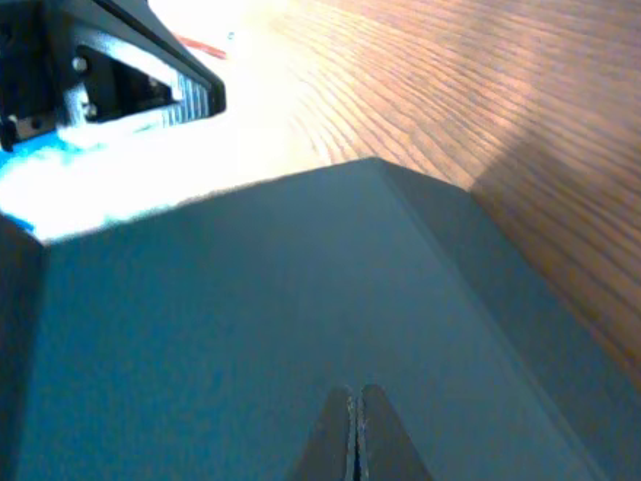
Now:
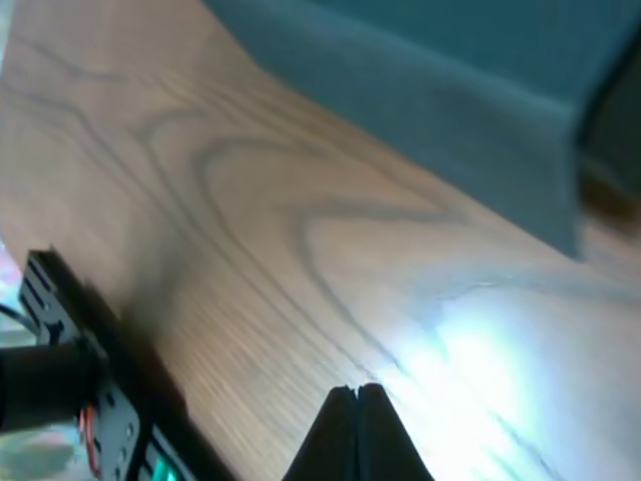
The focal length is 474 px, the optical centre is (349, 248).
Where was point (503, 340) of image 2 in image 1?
out of view
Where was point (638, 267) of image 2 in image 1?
out of view
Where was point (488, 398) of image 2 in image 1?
out of view
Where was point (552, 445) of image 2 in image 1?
out of view
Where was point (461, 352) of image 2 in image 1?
out of view
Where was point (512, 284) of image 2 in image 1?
out of view
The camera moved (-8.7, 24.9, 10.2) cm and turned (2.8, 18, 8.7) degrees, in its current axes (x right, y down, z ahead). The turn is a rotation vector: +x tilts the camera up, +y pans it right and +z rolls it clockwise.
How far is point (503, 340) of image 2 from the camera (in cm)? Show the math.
Same point in image 1: out of view, so can't triangulate
Estimated depth: about 19.3 cm
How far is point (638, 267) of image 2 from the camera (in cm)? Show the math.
Same point in image 1: out of view, so can't triangulate
Estimated depth: about 16.3 cm
